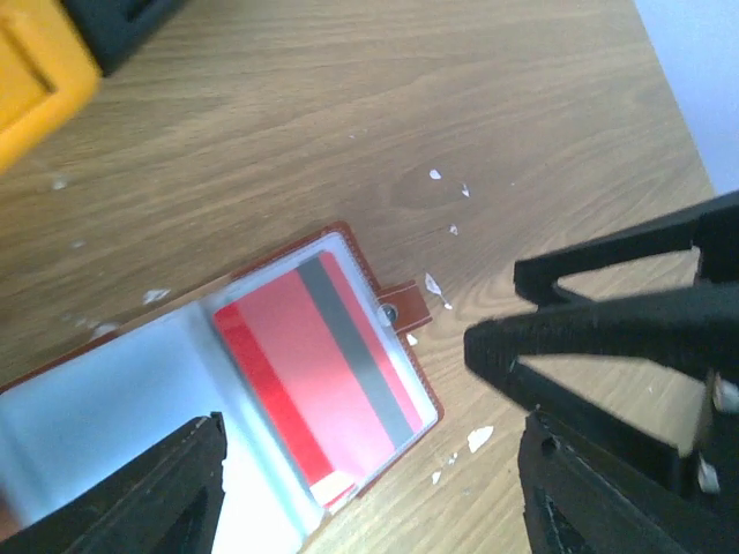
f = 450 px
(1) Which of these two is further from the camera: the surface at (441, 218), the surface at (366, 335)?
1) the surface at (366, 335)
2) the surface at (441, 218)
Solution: 2)
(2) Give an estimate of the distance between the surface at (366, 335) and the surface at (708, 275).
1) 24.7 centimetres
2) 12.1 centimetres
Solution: 2)
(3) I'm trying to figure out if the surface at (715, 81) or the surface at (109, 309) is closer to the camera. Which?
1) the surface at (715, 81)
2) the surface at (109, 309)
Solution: 2)
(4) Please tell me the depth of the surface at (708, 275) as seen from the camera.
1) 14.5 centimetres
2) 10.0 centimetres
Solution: 1)
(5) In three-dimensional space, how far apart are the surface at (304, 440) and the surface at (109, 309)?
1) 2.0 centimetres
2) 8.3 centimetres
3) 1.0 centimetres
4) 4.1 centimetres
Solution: 2)
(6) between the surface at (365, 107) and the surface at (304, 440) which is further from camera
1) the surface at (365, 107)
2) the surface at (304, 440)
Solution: 1)
